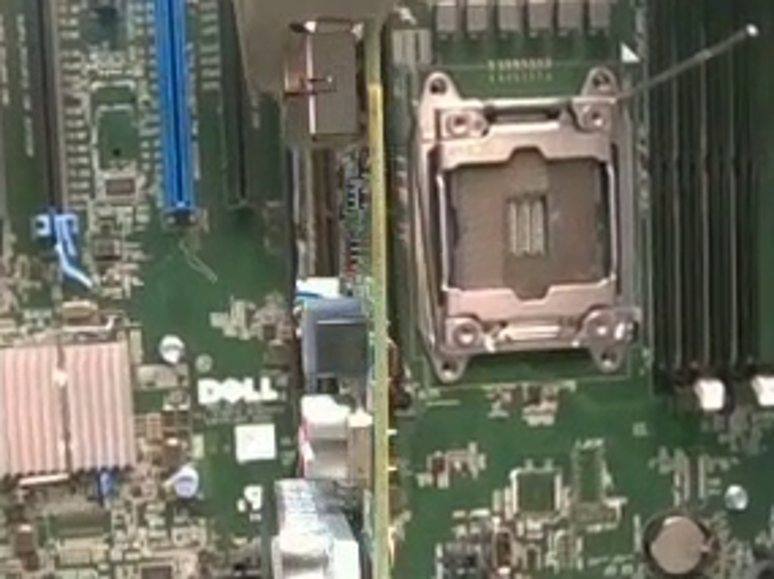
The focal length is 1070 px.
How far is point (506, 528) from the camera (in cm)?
37.1
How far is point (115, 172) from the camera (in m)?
0.350
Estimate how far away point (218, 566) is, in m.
0.365
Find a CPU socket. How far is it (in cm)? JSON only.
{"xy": [525, 210], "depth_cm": 36.0}
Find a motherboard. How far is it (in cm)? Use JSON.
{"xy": [115, 265], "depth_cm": 35.3}
